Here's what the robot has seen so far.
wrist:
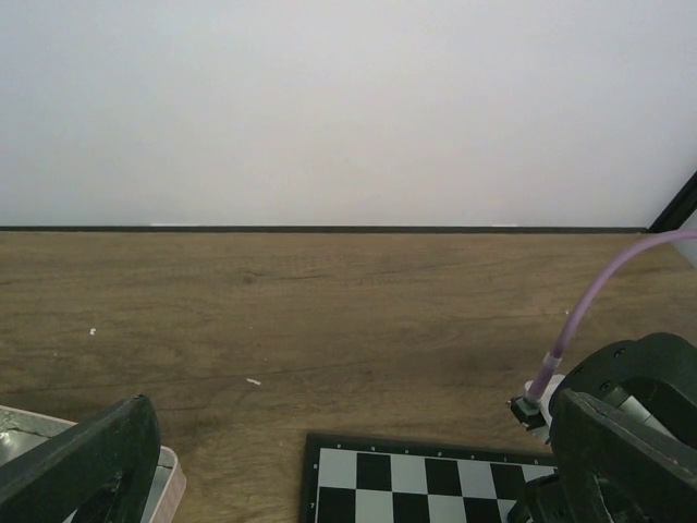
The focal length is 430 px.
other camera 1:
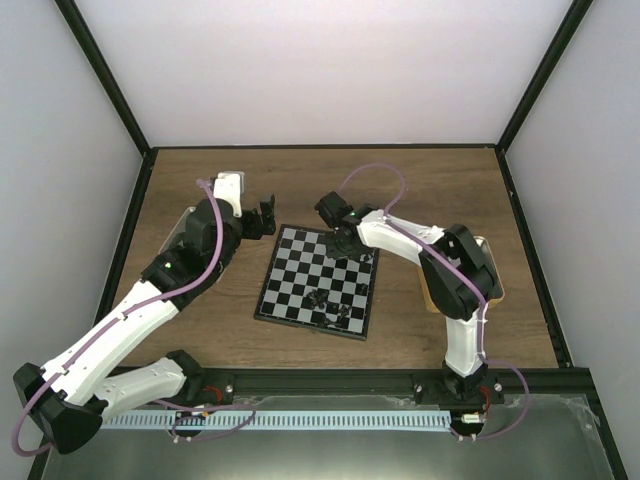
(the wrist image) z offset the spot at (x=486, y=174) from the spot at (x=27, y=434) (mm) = 301
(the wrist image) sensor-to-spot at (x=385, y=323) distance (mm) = 523
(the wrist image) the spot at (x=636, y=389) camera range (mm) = 189
